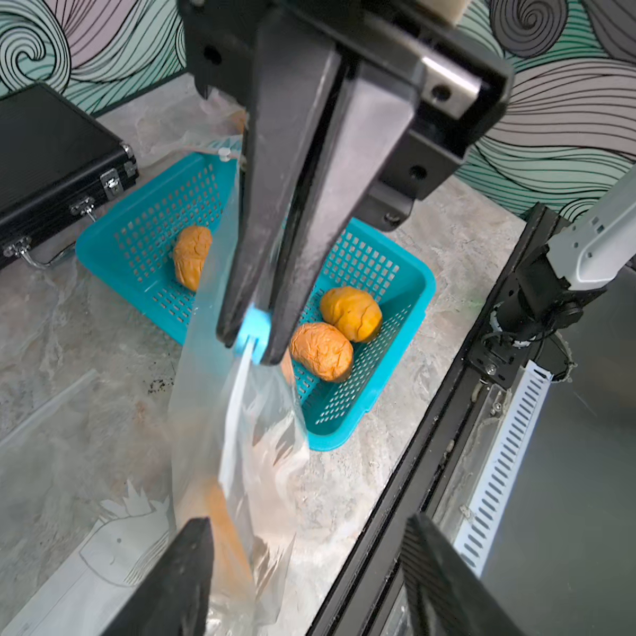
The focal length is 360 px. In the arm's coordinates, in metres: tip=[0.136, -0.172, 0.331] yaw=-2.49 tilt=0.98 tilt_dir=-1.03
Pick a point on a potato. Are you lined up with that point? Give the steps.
Potato: pixel (319, 345)
Spot straight below the gripper: (261, 532)
Error right in the image ≈ 0.057 m
Error up in the image ≈ 0.185 m
Image right, in the arm's axes = (cos(yaw), sin(yaw)) = (cos(-2.49), sin(-2.49)) = (-0.795, -0.606)
Image up, in the arm's axes = (-sin(yaw), cos(yaw)) = (0.606, -0.795)
Move = error right × image right + error up × image up = 0.057 × (-0.795, -0.606) + 0.185 × (0.606, -0.795) = (0.067, -0.182) m
Goal = tip + move = (0.136, -0.172) + (0.067, -0.182) = (0.203, -0.354) m
Distance to move = √(0.067² + (-0.182)²) = 0.194 m
Lined up (within 0.02 m)? 0.194 ≥ 0.02, so no
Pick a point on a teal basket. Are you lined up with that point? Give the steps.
Teal basket: pixel (125, 248)
Spot straight below the gripper: (261, 532)
Error right in the image ≈ -0.186 m
Error up in the image ≈ 0.289 m
Image right, in the arm's axes = (cos(yaw), sin(yaw)) = (cos(-2.49), sin(-2.49)) = (-0.795, -0.606)
Image up, in the arm's axes = (-sin(yaw), cos(yaw)) = (0.606, -0.795)
Move = error right × image right + error up × image up = -0.186 × (-0.795, -0.606) + 0.289 × (0.606, -0.795) = (0.323, -0.117) m
Goal = tip + move = (0.136, -0.172) + (0.323, -0.117) = (0.459, -0.289) m
Distance to move = √(0.323² + (-0.117)²) = 0.344 m
Lined up (within 0.02 m)? 0.344 ≥ 0.02, so no
